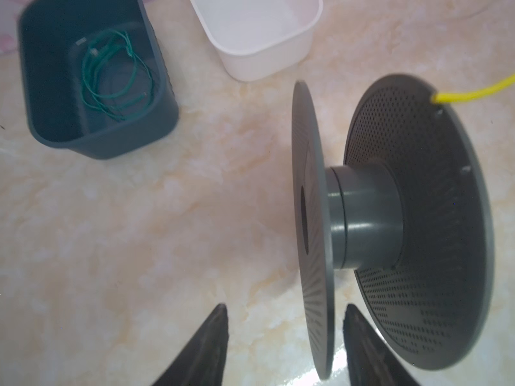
If the robot's rightward approach in the camera view was meant to end in line with the grey spool at (396, 220), which error did it make, overshot or stopped short?

Stopped short.

Which side, right or left, should the arm veer to avoid clipping the grey spool at (396, 220)?

Left.

